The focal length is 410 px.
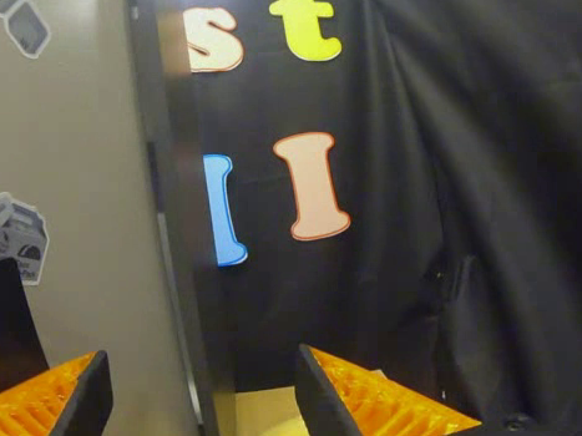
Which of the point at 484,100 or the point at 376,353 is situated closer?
the point at 484,100

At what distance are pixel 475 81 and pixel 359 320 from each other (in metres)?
0.773

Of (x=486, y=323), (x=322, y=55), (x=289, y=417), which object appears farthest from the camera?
(x=322, y=55)

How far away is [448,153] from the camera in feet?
3.127

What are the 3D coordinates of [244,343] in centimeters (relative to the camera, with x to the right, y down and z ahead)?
(-10.6, 36.8, 98.1)

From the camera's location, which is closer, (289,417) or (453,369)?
(289,417)

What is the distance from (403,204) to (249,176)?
0.430 meters

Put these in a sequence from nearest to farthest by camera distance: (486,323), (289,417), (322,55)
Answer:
(289,417) < (486,323) < (322,55)

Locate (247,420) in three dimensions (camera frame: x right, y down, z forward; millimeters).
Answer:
(-67, 491, 749)

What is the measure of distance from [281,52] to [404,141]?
0.439 meters

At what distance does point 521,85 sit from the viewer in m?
0.694

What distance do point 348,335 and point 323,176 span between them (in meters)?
0.512

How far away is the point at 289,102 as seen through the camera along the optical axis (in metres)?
1.022

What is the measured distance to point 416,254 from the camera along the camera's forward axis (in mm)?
1053

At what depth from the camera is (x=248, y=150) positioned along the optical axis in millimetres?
974

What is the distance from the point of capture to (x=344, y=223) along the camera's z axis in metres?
1.069

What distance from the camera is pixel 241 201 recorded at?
3.167 feet

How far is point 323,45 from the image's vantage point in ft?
3.511

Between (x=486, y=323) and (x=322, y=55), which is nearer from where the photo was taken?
(x=486, y=323)

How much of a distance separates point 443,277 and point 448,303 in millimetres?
83

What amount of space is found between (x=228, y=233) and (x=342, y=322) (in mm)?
441

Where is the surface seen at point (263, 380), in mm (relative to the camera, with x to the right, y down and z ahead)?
(-53, 503, 1007)

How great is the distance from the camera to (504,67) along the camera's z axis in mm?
725
